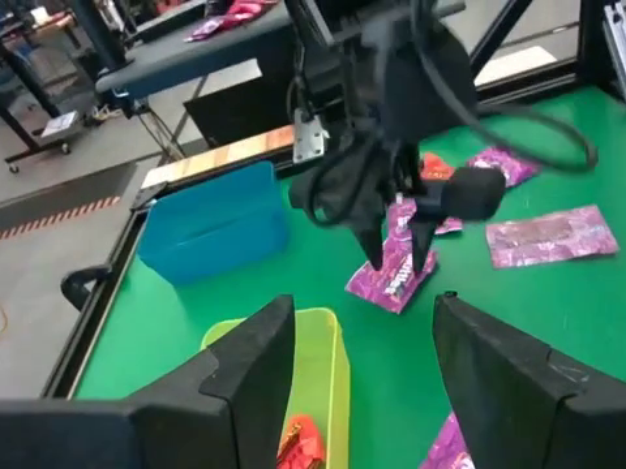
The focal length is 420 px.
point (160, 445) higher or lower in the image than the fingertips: lower
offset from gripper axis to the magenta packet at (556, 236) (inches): right by 8.5, then down by 3.4
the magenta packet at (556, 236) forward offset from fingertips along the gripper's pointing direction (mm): 298
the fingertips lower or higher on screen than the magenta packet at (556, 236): lower
